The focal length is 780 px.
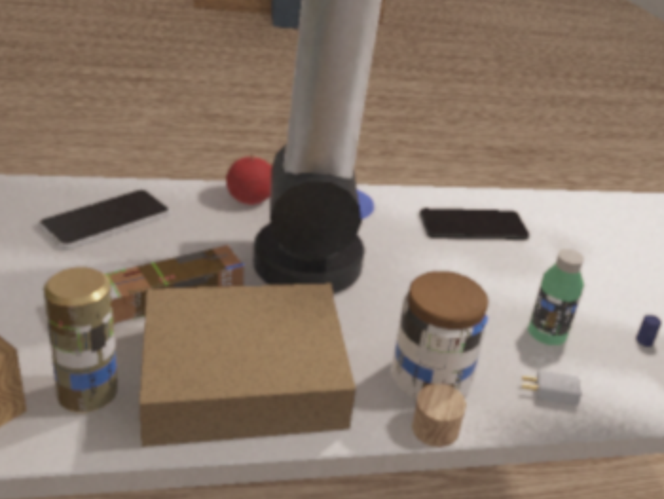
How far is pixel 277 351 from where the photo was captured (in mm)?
764

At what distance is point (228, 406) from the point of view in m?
0.72

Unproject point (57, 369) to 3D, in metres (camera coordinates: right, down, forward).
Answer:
(-0.240, 0.105, 0.730)

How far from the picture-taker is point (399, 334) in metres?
0.79

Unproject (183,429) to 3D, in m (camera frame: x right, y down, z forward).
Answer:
(-0.131, 0.160, 0.724)

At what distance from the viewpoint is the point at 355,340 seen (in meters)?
0.87

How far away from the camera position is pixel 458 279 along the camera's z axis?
2.576 ft

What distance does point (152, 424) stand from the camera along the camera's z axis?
714 mm

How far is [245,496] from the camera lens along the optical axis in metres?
1.47

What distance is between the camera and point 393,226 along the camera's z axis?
1.07 m

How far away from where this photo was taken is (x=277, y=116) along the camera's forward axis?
2804 mm
